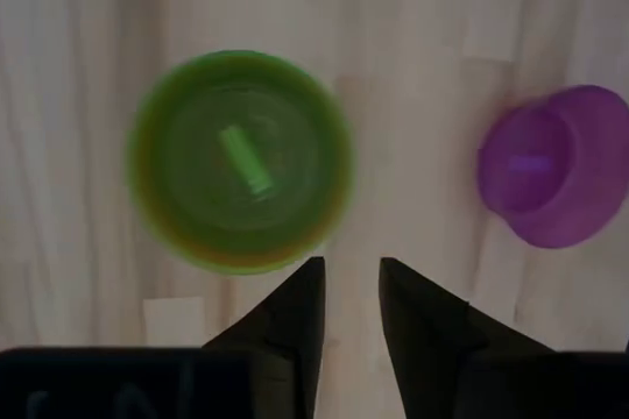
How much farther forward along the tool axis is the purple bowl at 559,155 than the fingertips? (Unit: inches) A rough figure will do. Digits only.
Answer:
8
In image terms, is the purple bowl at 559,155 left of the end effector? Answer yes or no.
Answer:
no
